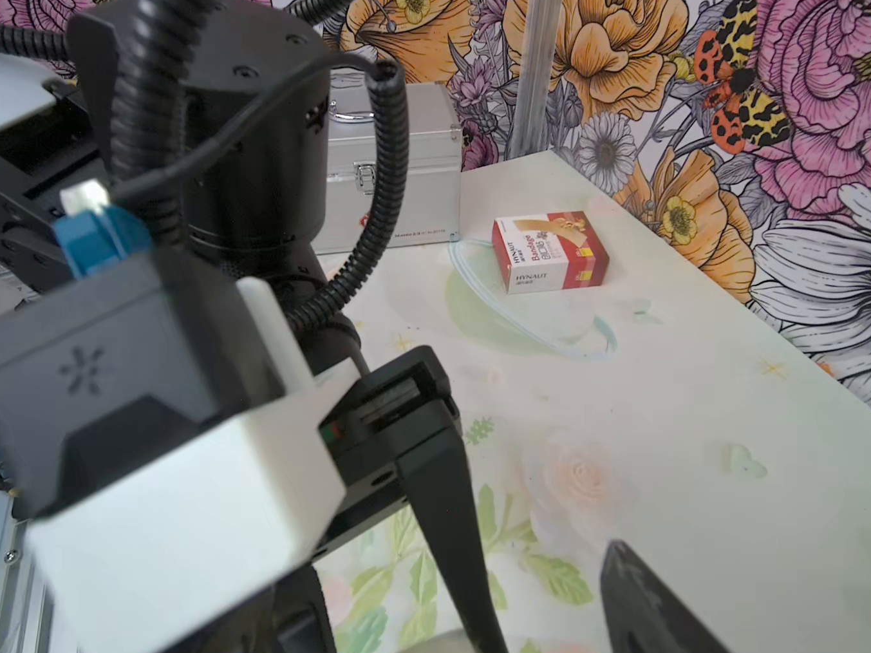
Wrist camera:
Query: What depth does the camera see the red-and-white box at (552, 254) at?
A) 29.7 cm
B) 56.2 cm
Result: B
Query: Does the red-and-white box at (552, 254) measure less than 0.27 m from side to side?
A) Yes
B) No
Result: A
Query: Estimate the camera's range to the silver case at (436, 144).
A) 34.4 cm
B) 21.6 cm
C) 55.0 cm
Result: C
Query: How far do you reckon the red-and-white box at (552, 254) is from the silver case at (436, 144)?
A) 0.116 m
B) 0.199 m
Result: B
